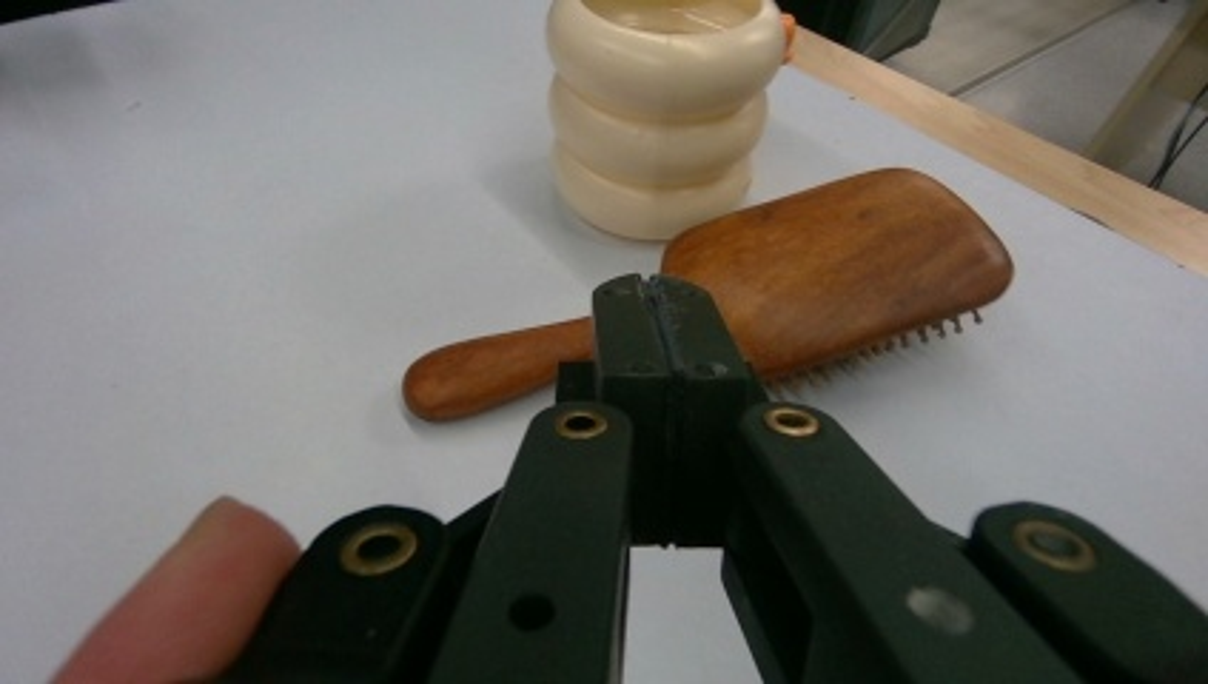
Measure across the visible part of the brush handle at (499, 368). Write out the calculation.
True size ≈ 2.5 cm
Opposite edges: (492, 337), (508, 401)
Size in the image = sqrt((508 - 492)^2 + (401 - 337)^2) = 66 px
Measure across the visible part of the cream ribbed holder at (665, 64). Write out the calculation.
True size ≈ 9.6 cm
Opposite edges: (551, 119), (764, 119)
Size in the image = 764 - 551 = 213 px
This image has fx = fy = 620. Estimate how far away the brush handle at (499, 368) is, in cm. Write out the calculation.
Distance from the camera = focal length * true size / size in the image = 620 * 2.5 / 66 = 23.5 cm
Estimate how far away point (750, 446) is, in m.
0.072
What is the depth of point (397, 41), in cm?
43.6
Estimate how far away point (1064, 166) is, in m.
0.398
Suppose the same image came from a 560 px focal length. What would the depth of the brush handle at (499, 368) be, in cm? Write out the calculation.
Distance from the camera = focal length * true size / size in the image = 560 * 2.5 / 66 = 21.2 cm
